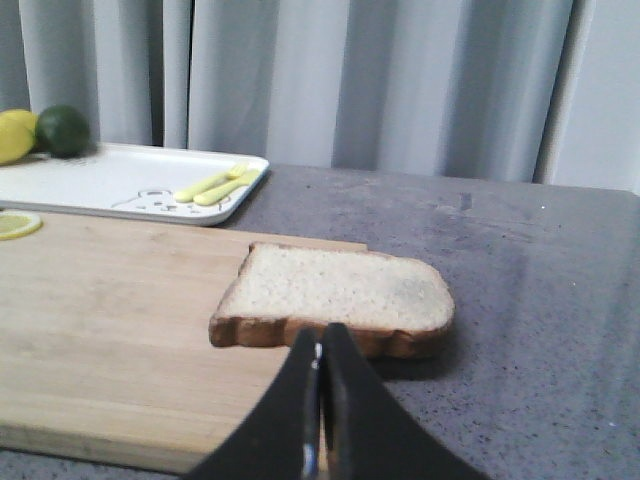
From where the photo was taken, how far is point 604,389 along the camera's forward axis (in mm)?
283

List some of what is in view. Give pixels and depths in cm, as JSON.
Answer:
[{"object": "bread", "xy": [335, 296], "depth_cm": 30.2}]

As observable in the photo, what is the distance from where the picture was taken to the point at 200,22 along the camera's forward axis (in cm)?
70.0

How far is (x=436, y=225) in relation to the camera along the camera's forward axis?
53.1cm

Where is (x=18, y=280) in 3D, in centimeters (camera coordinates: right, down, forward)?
(-19.7, 3.4, 32.8)

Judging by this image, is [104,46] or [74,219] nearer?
[74,219]

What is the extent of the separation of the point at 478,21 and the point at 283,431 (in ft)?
2.36

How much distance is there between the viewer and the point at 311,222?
0.52 meters

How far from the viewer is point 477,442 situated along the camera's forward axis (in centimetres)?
23.9

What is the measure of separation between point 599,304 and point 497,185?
350mm

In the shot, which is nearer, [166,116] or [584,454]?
[584,454]

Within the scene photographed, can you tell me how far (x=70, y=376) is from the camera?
0.24 meters

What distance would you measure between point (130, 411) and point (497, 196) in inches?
21.60

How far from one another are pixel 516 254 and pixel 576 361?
0.17m

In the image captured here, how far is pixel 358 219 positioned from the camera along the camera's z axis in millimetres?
535

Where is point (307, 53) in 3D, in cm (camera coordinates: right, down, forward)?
(-1.4, -25.7, 72.6)

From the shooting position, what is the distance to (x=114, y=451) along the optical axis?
21.1cm

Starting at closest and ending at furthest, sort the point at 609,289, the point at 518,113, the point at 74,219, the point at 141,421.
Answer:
the point at 141,421 → the point at 609,289 → the point at 74,219 → the point at 518,113
